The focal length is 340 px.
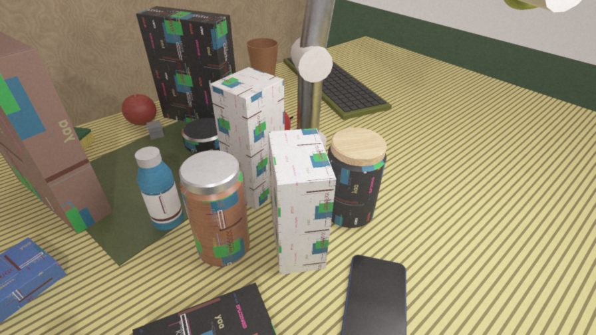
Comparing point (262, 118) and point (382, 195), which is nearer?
point (262, 118)

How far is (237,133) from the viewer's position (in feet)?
1.502

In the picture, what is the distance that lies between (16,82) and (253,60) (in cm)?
55.9

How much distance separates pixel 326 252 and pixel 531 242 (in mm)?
312

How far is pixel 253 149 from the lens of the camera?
1.528 feet

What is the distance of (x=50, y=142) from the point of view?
412 mm

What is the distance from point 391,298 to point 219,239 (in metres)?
0.222

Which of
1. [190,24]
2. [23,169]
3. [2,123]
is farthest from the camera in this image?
[190,24]

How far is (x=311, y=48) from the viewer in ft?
1.654

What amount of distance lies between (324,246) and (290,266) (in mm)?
55

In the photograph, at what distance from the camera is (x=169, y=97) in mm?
710

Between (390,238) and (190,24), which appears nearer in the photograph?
(390,238)

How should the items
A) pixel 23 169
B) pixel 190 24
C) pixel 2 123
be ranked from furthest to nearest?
pixel 190 24 > pixel 23 169 > pixel 2 123

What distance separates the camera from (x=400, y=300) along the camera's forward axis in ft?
1.350

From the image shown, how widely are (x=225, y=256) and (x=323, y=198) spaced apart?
160 mm

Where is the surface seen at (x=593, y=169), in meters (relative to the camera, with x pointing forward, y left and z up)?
(0.632, -0.552, -0.004)

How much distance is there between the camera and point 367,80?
0.921 m

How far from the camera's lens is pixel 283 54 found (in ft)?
4.731

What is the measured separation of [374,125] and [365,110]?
0.048 meters

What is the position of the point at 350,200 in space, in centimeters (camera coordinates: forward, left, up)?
(46.8, -7.3, -4.6)

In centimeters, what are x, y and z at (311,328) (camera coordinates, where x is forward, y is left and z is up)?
(39.2, -1.6, -18.6)

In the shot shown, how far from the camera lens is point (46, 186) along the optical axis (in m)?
0.444
